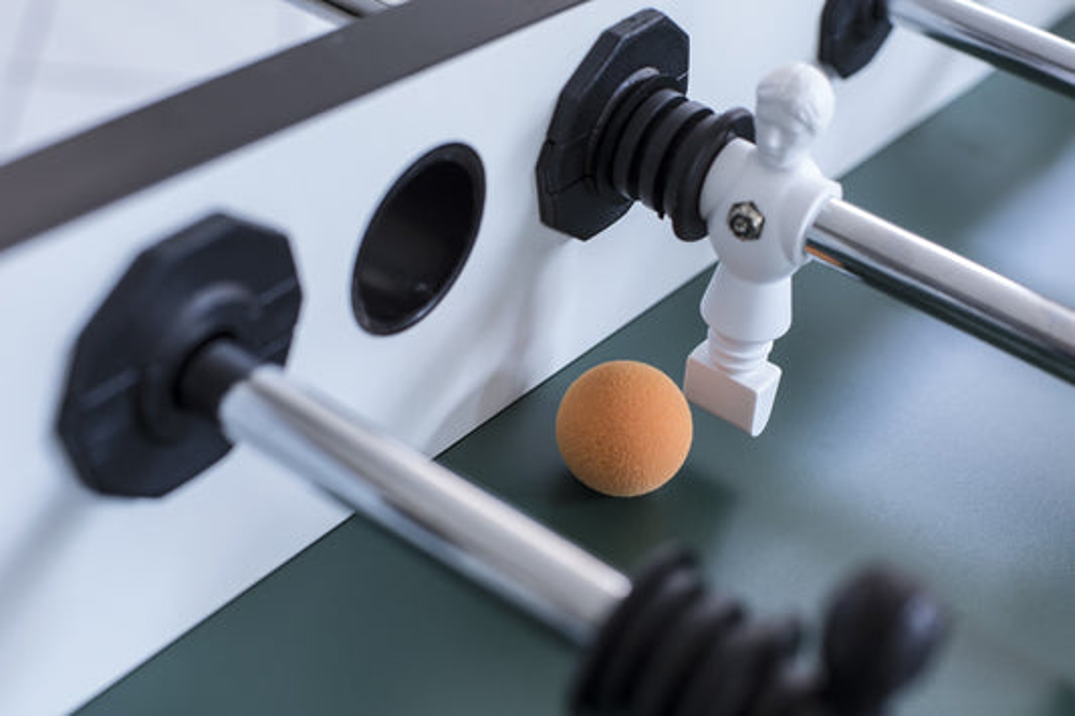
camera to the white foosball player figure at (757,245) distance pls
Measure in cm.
53.4 cm
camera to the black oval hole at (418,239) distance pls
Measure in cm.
55.9 cm
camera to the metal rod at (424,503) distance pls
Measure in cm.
44.2 cm
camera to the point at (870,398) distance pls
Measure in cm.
59.7 cm
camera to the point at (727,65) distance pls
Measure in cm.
61.1 cm
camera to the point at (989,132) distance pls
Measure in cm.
73.2 cm
